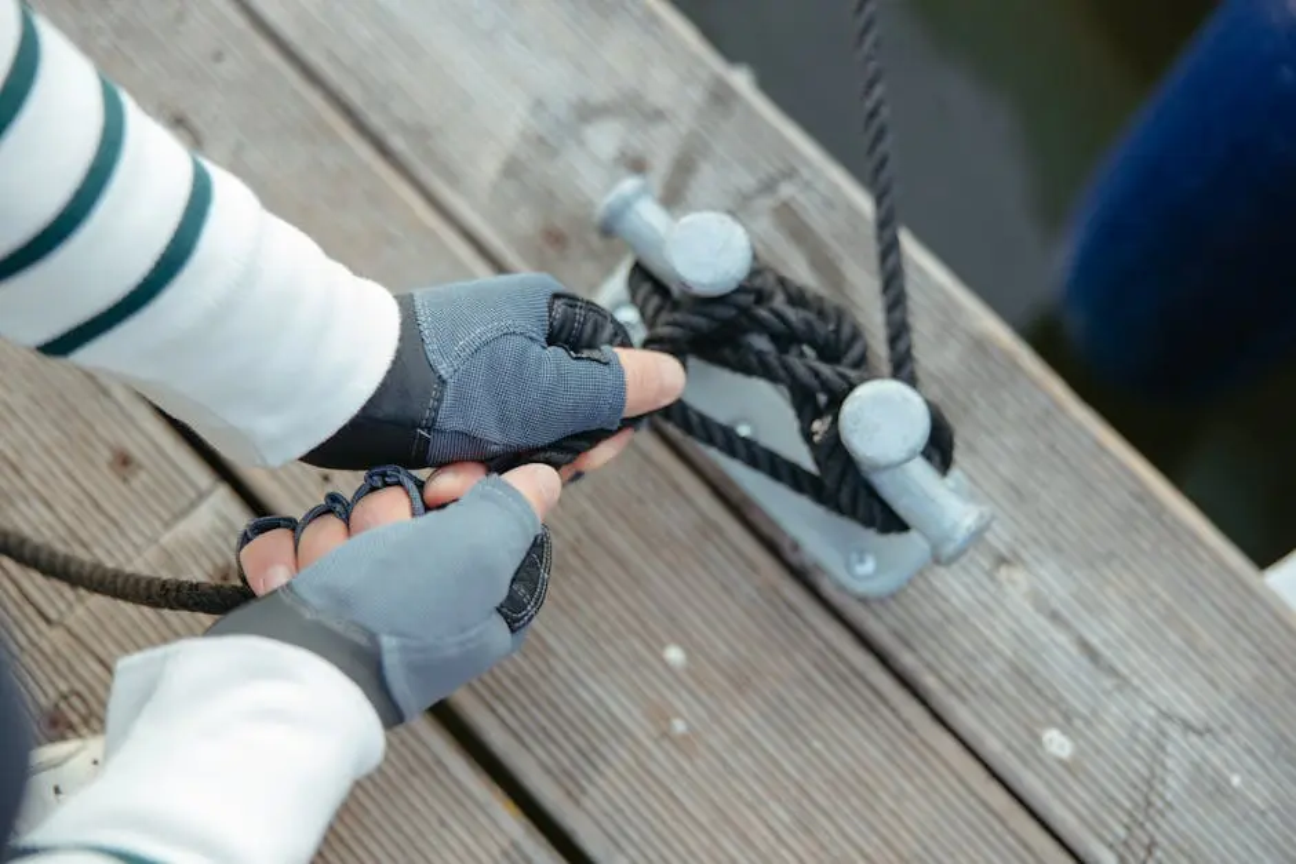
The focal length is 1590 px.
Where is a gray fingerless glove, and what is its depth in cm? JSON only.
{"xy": [412, 595], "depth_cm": 59.9}
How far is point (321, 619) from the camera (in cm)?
58.9
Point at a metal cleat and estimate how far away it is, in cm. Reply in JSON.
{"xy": [774, 420], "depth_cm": 76.7}
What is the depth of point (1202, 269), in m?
0.966
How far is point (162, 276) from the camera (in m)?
0.581
